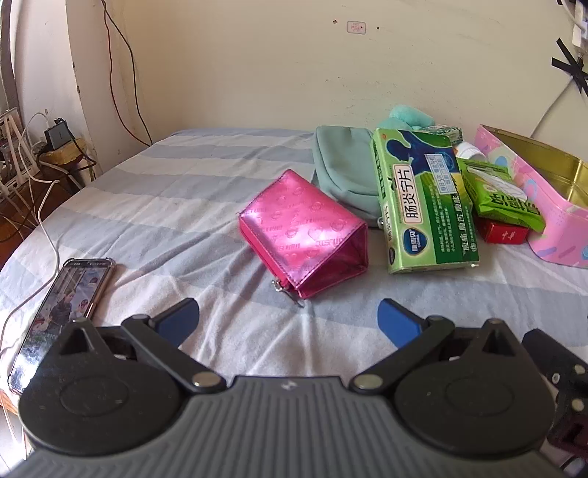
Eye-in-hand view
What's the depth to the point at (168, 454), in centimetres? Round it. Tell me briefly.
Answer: The point at (168, 454) is at a depth of 4 centimetres.
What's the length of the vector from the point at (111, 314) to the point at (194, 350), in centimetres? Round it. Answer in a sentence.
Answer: Measured in 3D, the distance from the point at (111, 314) to the point at (194, 350) is 9 centimetres.
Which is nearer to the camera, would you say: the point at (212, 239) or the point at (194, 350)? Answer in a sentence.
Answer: Between the point at (212, 239) and the point at (194, 350), the one more in the foreground is the point at (194, 350).
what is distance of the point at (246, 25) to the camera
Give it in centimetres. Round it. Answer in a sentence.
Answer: The z-distance from the camera to the point at (246, 25) is 41 centimetres.
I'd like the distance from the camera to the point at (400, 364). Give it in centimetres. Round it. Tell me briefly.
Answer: The point at (400, 364) sits 7 centimetres from the camera.
